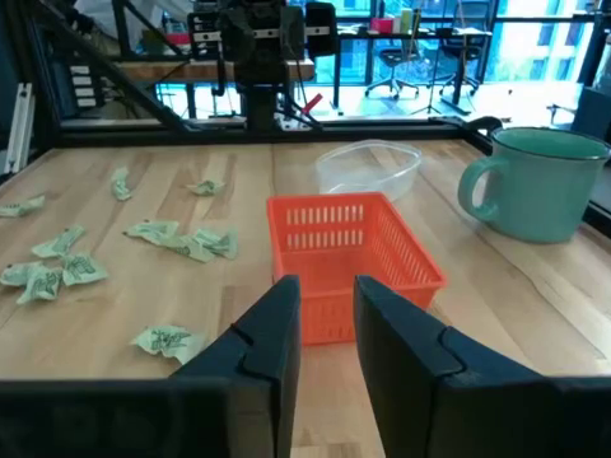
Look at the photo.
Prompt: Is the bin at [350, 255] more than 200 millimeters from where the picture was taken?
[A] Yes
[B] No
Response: [A] Yes

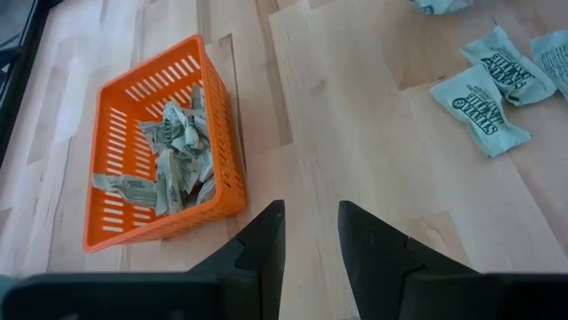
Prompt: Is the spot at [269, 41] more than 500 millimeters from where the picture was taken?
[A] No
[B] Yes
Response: [A] No

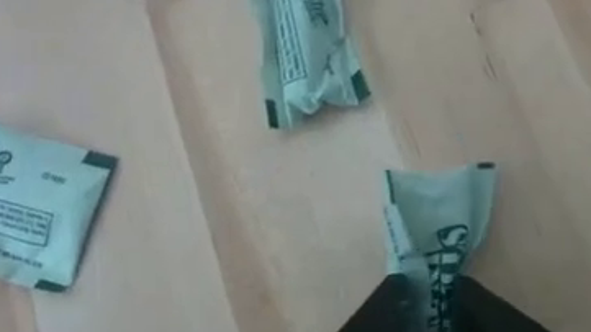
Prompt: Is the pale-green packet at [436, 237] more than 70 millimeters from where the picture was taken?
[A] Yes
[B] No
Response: [A] Yes

